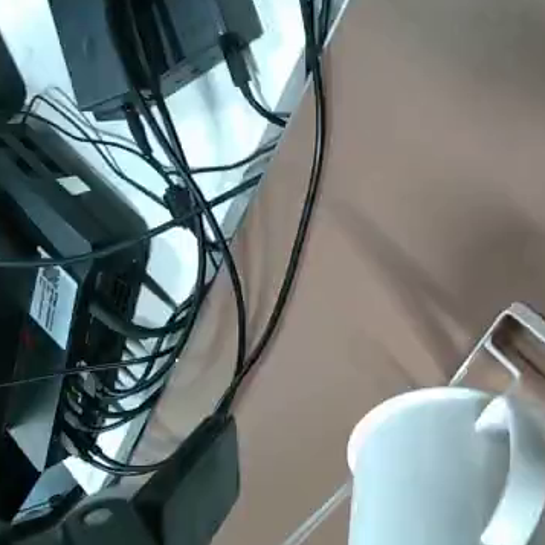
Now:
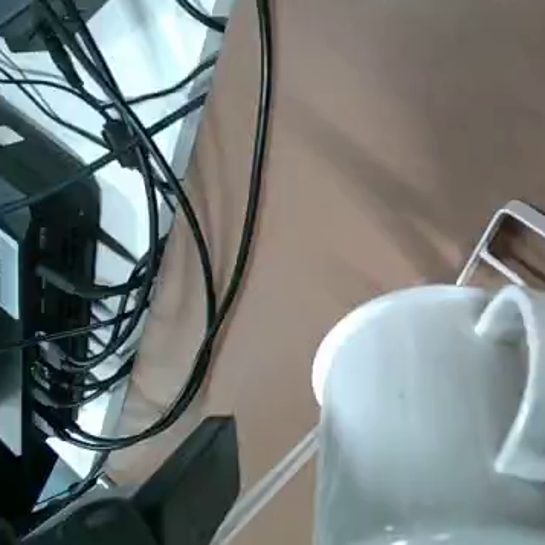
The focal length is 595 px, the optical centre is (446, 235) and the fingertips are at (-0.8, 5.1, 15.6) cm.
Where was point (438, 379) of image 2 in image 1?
[448, 470]
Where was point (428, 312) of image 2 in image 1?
[443, 413]
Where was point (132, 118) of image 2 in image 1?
[193, 187]
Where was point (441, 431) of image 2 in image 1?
[445, 508]
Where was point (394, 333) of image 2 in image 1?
[413, 428]
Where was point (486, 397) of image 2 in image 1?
[479, 483]
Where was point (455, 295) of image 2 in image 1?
[460, 397]
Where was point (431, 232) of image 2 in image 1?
[445, 319]
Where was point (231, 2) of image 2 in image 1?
[292, 102]
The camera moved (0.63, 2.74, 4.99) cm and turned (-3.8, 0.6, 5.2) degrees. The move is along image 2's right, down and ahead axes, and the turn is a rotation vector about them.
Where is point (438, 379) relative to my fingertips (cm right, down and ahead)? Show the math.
Match in image 1: (448, 470)
Lens distortion: small
Corrected for the turn = (448, 470) rotated by (3.8, -0.6, -5.2) degrees = (461, 425)
Disparity in y = 425 - 379 = 46 px
Pixels from centre = 425 - 235 = 190 px
Depth = (focal length * move down - pixels from centre * move ahead) / disparity = (595 * 2.74 - 190 * 4.99) / 46 = (1630.3 - 948.1) / 46 = 682.2 / 46 = 14.8 cm
Right of the camera = (x - centre x) * depth / focal length = (438 - 446) * 14.8 / 595 = -0.2 cm
Down from the camera = (y - centre y) * depth / focal length = (379 - 235) * 14.8 / 595 = 3.6 cm
From the fingertips = (right, down, depth) - fingertips = (-0.2, 3.6, 14.8) - (-0.8, 5.1, 15.6) = (0.6, -1.5, -0.8) cm
Between the fingers? maybe
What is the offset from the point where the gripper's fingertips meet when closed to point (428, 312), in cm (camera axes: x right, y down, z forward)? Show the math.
Match in image 1: (443, 413)
Lens distortion: small
Corrected for the turn = (443, 413) rotated by (3.8, -0.6, -5.2) degrees = (451, 371)
Disparity in y = 371 - 312 = 59 px
Pixels from centre = 371 - 235 = 136 px
Depth = (focal length * move down - pixels from centre * move ahead) / disparity = (595 * 2.74 - 136 * 4.99) / 59 = (1630.3 - 678.64) / 59 = 951.66 / 59 = 16.1 cm
Right of the camera = (x - centre x) * depth / focal length = (428 - 446) * 16.1 / 595 = -0.5 cm
Down from the camera = (y - centre y) * depth / focal length = (312 - 235) * 16.1 / 595 = 2.1 cm
From the fingertips = (right, down, depth) - fingertips = (-0.5, 2.1, 16.1) - (-0.8, 5.1, 15.6) = (0.3, -3.0, 0.5) cm
Between the fingers? no
